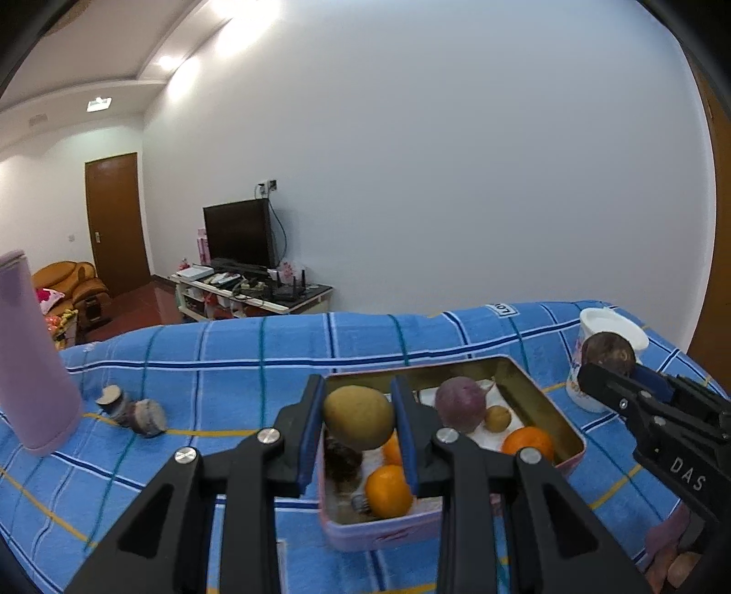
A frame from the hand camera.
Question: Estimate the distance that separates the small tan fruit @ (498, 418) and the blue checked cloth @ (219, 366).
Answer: Somewhere around 11.5 in.

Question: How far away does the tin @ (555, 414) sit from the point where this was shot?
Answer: Looks like 7.4 in.

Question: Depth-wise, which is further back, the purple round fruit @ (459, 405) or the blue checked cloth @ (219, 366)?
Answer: The blue checked cloth is deeper.

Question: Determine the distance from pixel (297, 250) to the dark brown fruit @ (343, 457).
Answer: Around 63.7 in.

